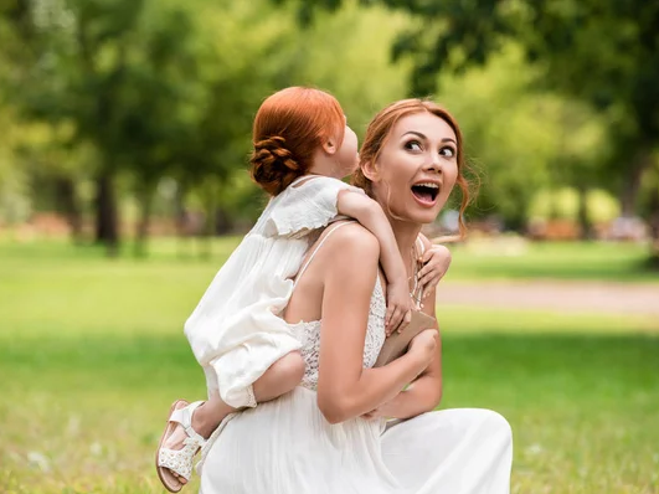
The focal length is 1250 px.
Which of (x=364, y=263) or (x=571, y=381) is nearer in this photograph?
(x=364, y=263)

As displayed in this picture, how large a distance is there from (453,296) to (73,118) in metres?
22.8

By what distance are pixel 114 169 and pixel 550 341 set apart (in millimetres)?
30678

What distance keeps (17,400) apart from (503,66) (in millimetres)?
39279

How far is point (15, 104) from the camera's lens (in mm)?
49910

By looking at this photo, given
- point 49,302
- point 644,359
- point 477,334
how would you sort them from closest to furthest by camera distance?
point 644,359
point 477,334
point 49,302

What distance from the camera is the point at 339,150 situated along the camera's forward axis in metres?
3.81

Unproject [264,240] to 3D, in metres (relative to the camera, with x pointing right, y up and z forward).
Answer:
(-0.20, 0.02, 3.81)

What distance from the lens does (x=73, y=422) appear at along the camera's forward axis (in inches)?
402

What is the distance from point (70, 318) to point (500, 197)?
5624 cm

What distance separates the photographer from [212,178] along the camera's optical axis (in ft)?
157

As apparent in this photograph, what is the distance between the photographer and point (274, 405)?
3.77 meters

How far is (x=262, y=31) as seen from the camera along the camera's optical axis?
49130 mm

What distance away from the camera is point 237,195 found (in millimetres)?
70007

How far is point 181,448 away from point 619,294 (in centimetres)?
2732

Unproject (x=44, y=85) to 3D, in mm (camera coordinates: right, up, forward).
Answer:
(-11319, 6423, 49582)

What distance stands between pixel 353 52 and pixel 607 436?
54.6m

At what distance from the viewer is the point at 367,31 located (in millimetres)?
66167

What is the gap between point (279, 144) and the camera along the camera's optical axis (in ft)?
12.4

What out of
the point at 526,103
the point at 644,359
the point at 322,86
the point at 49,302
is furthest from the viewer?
the point at 526,103

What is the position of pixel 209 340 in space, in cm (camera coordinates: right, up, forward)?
(-36, -28, 375)

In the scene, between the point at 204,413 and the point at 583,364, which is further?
the point at 583,364

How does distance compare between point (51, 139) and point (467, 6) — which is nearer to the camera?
point (467, 6)
